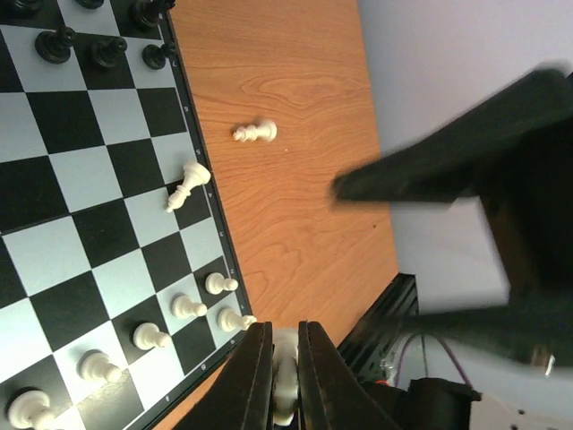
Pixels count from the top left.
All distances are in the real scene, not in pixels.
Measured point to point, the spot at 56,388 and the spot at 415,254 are 24.9 inches apart.
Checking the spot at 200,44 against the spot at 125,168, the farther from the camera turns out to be the spot at 200,44.
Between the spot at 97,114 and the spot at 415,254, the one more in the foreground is the spot at 97,114.
